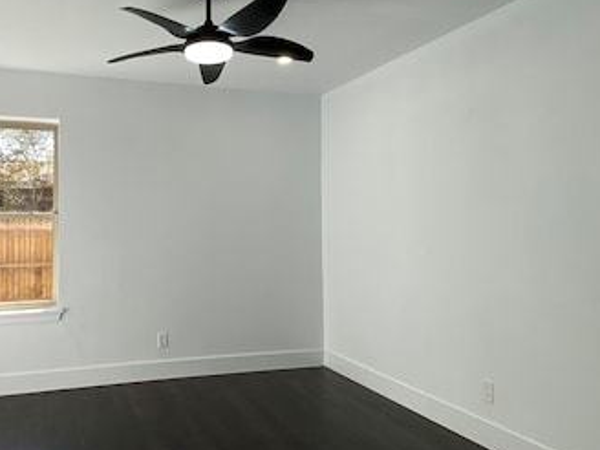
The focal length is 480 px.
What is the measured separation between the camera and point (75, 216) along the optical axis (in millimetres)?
3613

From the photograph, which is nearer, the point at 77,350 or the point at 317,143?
the point at 77,350

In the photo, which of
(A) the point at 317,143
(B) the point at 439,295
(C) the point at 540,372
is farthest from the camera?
(A) the point at 317,143

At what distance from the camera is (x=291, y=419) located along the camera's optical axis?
11.0 feet

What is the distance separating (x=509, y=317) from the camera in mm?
3106

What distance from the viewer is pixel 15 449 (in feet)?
8.44

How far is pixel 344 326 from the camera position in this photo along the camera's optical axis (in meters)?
4.47

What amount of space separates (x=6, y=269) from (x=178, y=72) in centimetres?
212

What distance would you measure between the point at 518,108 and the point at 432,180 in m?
0.71

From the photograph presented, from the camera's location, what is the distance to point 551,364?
290 centimetres

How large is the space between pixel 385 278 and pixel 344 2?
6.90ft

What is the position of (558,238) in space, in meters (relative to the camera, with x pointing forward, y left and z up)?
(2.85, -1.26, -0.06)

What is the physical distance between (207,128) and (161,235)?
3.39 ft

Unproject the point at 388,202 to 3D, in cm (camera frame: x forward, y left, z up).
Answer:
(396, -62, 19)

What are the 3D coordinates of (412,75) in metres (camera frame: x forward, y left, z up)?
(3.72, -0.75, 1.08)

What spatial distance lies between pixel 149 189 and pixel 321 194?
1.66 m

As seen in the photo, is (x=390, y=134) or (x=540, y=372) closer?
(x=540, y=372)

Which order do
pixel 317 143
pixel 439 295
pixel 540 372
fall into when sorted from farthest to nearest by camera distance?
1. pixel 317 143
2. pixel 439 295
3. pixel 540 372

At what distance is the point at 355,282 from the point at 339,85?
174 centimetres

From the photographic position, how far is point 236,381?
406cm

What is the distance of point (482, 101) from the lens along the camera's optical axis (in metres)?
3.23

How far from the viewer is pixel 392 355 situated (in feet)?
12.9

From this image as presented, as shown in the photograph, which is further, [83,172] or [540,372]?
[83,172]
